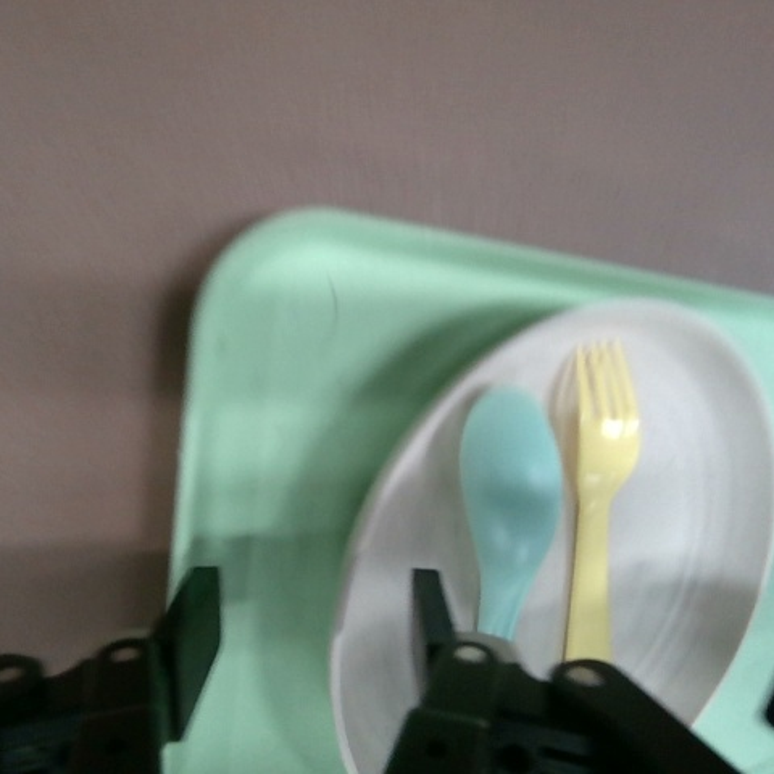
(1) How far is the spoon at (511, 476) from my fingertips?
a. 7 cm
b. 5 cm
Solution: a
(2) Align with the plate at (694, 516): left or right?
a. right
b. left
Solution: a
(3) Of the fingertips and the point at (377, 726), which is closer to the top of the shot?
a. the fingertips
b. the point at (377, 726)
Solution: a
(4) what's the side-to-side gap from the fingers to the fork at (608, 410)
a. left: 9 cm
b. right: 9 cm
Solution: b
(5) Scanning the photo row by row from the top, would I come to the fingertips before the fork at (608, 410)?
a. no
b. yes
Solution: a
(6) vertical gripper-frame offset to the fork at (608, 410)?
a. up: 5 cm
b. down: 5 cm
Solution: a
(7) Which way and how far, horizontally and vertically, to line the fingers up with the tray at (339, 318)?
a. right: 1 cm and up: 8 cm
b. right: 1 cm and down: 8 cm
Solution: a
